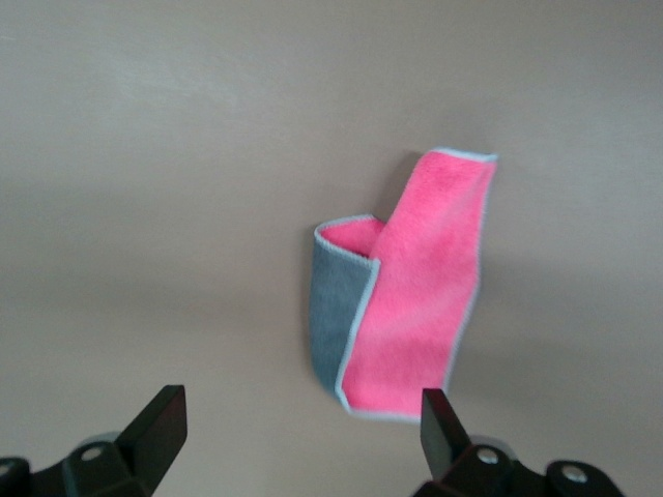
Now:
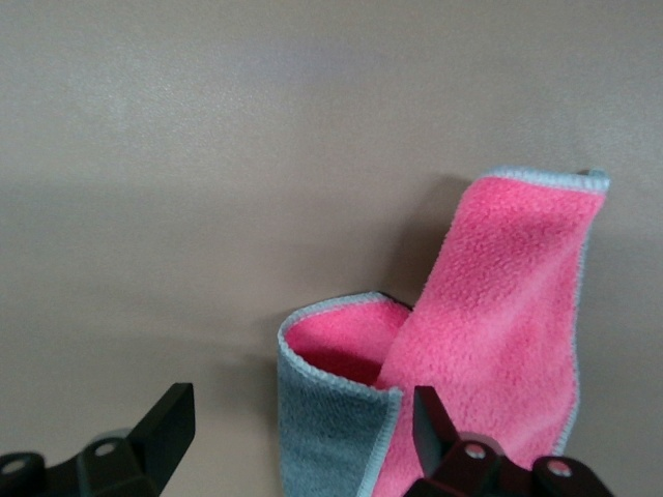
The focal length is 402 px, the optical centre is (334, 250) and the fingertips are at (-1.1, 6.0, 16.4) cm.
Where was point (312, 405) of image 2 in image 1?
[331, 268]
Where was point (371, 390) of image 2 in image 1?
[364, 259]
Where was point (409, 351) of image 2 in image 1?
[385, 241]
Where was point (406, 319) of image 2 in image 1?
[385, 226]
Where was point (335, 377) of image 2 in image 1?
[346, 252]
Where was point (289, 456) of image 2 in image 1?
[315, 301]
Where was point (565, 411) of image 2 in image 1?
[470, 288]
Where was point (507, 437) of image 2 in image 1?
[435, 294]
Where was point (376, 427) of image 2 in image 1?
[365, 281]
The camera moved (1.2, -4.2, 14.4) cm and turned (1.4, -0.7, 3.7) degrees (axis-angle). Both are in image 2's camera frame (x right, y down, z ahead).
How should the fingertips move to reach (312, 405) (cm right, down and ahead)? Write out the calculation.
Same point in image 1: (331, 268)
Lens distortion: small
With the camera's turn undone = (331, 268) rotated by (-1.4, 0.7, -3.7) degrees = (337, 278)
Shift in y = 278 - 405 = -127 px
Pixels from centre = 278 - 250 = 28 px
Depth = (focal length · move down - pixels from centre · move ahead) / shift = (402 · (-4.2) - 28 · 14.4) / (-127) = (-1688.4 - 403.2) / (-127) = -2091.6 / (-127) = 16.5 cm
Right of the camera = (x - centre x) · depth / focal length = (312 - 334) · 16.5 / 402 = -0.9 cm
Down from the camera = (y - centre y) · depth / focal length = (405 - 250) · 16.5 / 402 = 6.4 cm
Offset = (right, down, depth) - fingertips = (-0.9, 6.4, 16.5) - (-1.1, 6.0, 16.4) = (0.2, 0.4, 0.1) cm
Between the fingers? yes
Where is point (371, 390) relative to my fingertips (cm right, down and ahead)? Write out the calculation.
Same point in image 1: (364, 259)
Lens distortion: small
With the camera's turn undone = (364, 259) rotated by (-1.4, 0.7, -3.7) degrees = (370, 267)
Shift in y = 267 - 390 = -123 px
Pixels from centre = 267 - 250 = 17 px
Depth = (focal length · move down - pixels from centre · move ahead) / shift = (402 · (-4.2) - 17 · 14.4) / (-123) = (-1688.4 - 244.8) / (-123) = -1933.2 / (-123) = 15.7 cm
Right of the camera = (x - centre x) · depth / focal length = (371 - 334) · 15.7 / 402 = 1.4 cm
Down from the camera = (y - centre y) · depth / focal length = (390 - 250) · 15.7 / 402 = 5.5 cm
Offset = (right, down, depth) - fingertips = (1.4, 5.5, 15.7) - (-1.1, 6.0, 16.4) = (2.5, -0.5, -0.7) cm
Between the fingers? maybe
